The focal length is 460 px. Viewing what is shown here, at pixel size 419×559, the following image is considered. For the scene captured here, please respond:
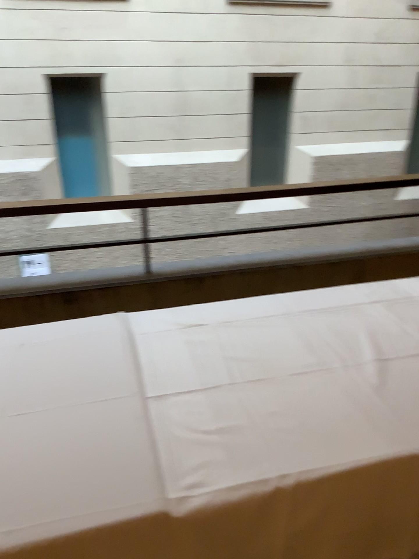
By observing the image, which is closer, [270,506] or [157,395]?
[270,506]

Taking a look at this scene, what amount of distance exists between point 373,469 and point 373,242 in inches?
84.3

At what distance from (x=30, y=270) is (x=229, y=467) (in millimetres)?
1776

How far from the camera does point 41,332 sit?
1.55m

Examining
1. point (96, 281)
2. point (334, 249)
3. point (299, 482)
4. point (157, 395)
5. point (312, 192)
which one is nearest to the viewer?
point (299, 482)

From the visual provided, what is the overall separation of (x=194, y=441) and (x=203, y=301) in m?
1.50

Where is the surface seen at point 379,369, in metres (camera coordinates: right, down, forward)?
(0.49, 0.28, 1.33)

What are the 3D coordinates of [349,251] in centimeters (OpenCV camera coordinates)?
(90, -14, 294)

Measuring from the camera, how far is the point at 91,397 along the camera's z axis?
4.01 feet

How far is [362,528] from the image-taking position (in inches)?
43.5

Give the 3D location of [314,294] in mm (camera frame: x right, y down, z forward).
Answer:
(403, 82, 1763)

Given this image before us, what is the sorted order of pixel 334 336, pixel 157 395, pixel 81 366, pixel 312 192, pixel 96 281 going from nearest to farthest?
pixel 157 395 < pixel 81 366 < pixel 334 336 < pixel 96 281 < pixel 312 192

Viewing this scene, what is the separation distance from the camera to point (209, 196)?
8.36ft

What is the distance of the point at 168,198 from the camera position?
2496 mm

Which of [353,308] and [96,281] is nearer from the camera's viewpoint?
[353,308]

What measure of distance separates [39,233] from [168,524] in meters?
1.79

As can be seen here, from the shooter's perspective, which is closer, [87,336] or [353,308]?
[87,336]

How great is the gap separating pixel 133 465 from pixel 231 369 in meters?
0.43

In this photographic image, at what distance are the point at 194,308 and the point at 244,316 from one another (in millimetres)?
192

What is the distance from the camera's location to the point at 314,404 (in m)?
1.20

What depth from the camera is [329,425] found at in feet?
3.68

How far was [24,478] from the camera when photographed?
38.5 inches

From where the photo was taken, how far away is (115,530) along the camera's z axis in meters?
0.89
